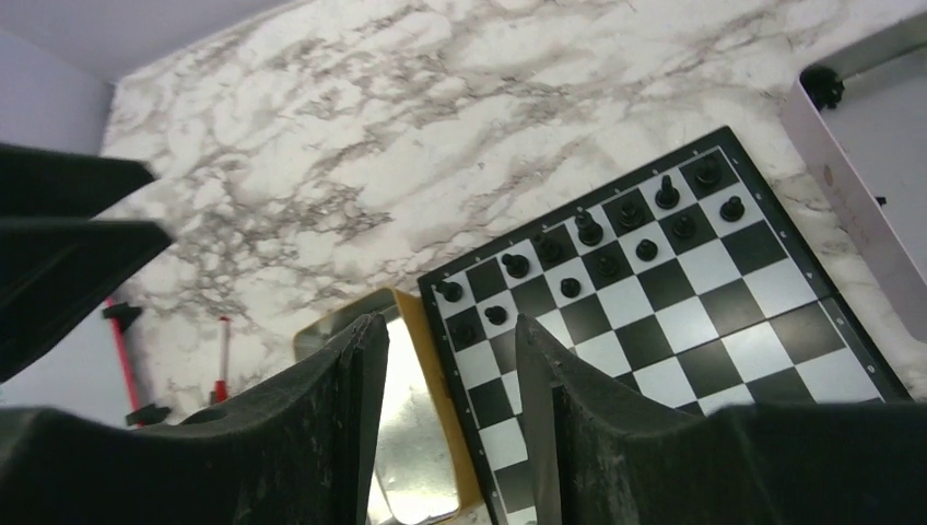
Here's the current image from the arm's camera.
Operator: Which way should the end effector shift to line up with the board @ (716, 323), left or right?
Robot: right
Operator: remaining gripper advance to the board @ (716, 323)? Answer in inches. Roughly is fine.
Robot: about 4 in
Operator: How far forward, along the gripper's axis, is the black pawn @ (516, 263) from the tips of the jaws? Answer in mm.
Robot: about 169 mm
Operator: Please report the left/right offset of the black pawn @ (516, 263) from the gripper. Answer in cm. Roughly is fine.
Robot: right by 5 cm
